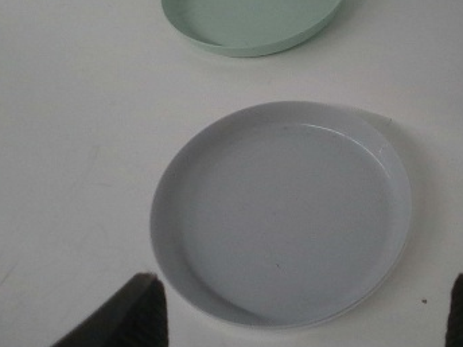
- Robot, how far forward along the gripper's pointing direction is the grey bowl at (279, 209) from your fingertips in cm?
- 31.2cm
- Give me the side offset to the grey bowl, measured from the fingertips. Report lengths in cm.
- left by 0.6cm
